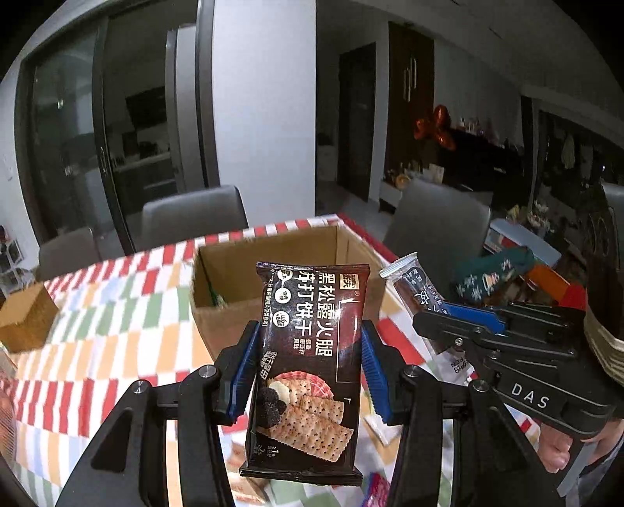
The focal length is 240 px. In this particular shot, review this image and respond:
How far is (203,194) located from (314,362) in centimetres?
77.5

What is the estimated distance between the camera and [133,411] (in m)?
0.05

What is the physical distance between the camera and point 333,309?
112mm

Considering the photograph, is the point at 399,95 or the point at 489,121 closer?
the point at 399,95

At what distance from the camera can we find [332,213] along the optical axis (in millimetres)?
2652

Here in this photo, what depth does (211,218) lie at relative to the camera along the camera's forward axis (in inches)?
29.24

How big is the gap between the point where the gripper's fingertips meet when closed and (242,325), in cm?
13.6

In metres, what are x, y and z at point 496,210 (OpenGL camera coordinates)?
(2.837, 0.838, -2.741)

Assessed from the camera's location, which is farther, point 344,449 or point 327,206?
point 327,206

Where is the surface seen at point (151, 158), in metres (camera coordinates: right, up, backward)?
(-2.107, 1.419, -2.456)

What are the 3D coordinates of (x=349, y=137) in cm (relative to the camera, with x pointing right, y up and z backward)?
(57.0, 180.3, -300.9)

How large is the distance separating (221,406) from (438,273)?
83.6cm

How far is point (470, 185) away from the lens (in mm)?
2629

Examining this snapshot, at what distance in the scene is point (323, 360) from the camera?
0.338 feet

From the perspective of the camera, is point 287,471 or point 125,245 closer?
point 287,471

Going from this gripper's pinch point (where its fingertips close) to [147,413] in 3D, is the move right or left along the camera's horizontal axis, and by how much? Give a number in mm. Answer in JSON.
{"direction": "left", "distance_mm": 51}

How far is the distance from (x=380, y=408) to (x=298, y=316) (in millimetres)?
56

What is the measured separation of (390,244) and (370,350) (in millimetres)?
894

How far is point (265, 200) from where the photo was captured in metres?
1.44

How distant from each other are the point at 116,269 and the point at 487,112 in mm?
4296

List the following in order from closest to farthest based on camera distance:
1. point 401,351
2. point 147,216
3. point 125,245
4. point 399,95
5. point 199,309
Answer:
point 199,309
point 401,351
point 147,216
point 125,245
point 399,95

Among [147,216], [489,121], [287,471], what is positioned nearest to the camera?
[287,471]

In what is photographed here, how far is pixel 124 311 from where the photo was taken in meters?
0.40

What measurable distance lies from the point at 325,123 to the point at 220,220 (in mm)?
3171

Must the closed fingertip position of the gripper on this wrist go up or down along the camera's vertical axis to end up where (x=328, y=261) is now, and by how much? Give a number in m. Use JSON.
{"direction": "up", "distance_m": 0.042}

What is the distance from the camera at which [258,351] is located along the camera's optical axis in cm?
10.4

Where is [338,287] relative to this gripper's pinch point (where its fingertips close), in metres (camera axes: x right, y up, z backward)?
(0.015, 0.024, 0.014)
